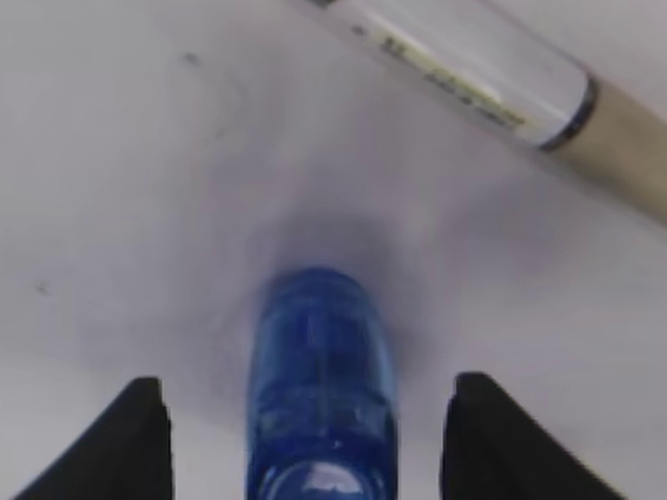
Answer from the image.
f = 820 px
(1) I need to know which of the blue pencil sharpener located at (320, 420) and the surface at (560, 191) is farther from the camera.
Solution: surface at (560, 191)
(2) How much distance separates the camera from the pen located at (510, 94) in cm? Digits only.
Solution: 10.4
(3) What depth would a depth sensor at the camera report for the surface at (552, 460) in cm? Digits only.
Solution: 9.3
